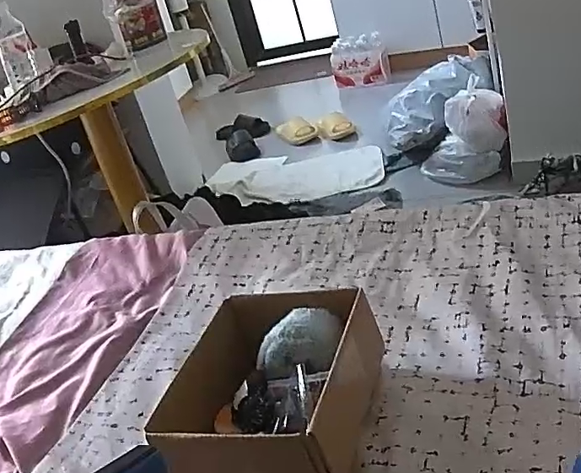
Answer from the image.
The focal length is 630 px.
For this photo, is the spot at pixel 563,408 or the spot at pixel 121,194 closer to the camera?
The spot at pixel 563,408.
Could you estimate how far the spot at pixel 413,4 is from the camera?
2610 mm.
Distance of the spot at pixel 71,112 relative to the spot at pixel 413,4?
2022 mm.
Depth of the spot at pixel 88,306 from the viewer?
891 mm.
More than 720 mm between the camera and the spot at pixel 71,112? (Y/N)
Y.
